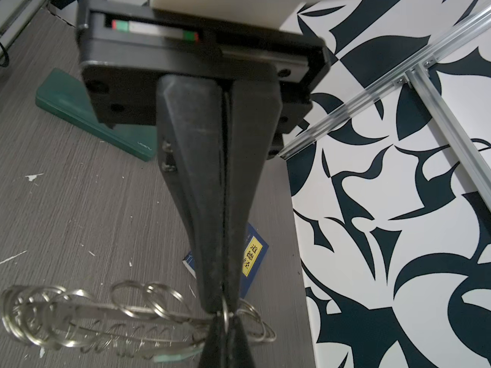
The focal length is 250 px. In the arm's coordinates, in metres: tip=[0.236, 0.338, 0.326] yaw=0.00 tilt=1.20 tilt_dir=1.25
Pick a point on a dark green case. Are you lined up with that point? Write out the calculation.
Dark green case: at (62, 98)
Going straight down, the gripper lands at: (48, 363)
Gap right in the picture ~ -0.101 m, after correcting for the viewing angle (in raw pixels, the point is right of the landing spot)
Gap up in the picture ~ 0.328 m
Picture right, in the arm's axes = (cos(yaw), sin(yaw)) = (cos(0.00), sin(0.00)) = (1.000, 0.000)
Picture up, in the arm's axes = (-sin(yaw), cos(yaw)) = (0.000, 1.000)
Move = gap right * picture right + gap up * picture up = -0.101 * (1.000, 0.000) + 0.328 * (0.000, 1.000) = (-0.101, 0.328) m
Goal = tip + move = (0.236, 0.338) + (-0.101, 0.328) = (0.135, 0.666) m
Distance to move = sqrt((-0.101)**2 + 0.328**2) = 0.343 m
Lined up (within 0.02 m)? 0.343 >= 0.02, so no
